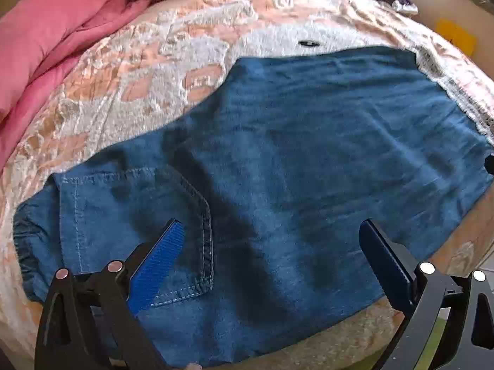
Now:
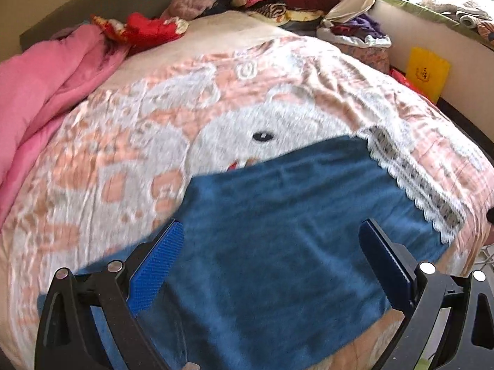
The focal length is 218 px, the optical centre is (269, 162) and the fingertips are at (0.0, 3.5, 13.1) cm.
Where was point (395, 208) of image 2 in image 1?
[451, 113]
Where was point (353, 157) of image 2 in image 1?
[404, 65]
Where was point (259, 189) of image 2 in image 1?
[314, 73]
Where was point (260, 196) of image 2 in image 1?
[318, 78]
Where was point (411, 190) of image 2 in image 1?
[461, 103]
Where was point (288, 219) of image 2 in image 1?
[351, 100]
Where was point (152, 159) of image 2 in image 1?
[186, 59]
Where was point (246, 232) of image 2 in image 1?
[304, 108]
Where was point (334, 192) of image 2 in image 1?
[393, 88]
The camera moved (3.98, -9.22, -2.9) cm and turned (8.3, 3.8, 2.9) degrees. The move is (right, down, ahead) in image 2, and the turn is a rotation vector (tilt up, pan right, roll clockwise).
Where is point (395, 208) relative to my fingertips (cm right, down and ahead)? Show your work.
In image 1: (451, 113)
Lens distortion: too large to triangulate
Depth by eye ≈ 22.4 cm
Right of the camera ≈ 14.9 cm
Down from the camera ≈ 5.4 cm
From the fingertips = (right, down, depth) - fingertips = (14.9, 5.4, 22.4) - (0.0, 3.5, 13.1) = (14.9, 1.9, 9.3) cm
Between the fingers? no
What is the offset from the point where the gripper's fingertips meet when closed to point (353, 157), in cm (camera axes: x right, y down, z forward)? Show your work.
In image 1: (404, 65)
Lens distortion: too large to triangulate
Depth by eye ≈ 27.5 cm
Right of the camera ≈ 11.2 cm
Down from the camera ≈ -0.8 cm
From the fingertips = (right, down, depth) - fingertips = (11.2, -0.8, 27.5) - (0.0, 3.5, 13.1) = (11.2, -4.3, 14.4) cm
Between the fingers? no
